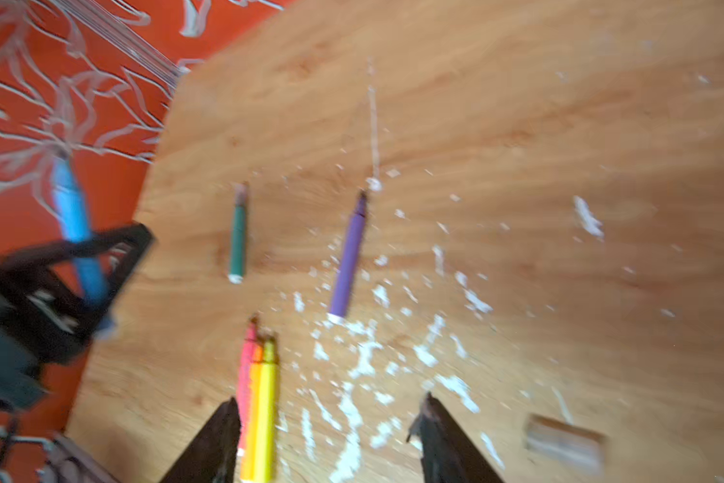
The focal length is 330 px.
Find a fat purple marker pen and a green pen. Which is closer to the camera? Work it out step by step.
Fat purple marker pen: pixel (358, 219), depth: about 32.0 cm
Green pen: pixel (239, 231), depth: about 43.0 cm
Depths: 32.0 < 43.0
Closer: fat purple marker pen
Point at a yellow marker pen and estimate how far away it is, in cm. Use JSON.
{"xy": [264, 436], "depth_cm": 30.3}
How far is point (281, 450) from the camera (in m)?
0.30
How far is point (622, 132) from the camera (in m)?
0.22
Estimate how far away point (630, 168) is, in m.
0.21
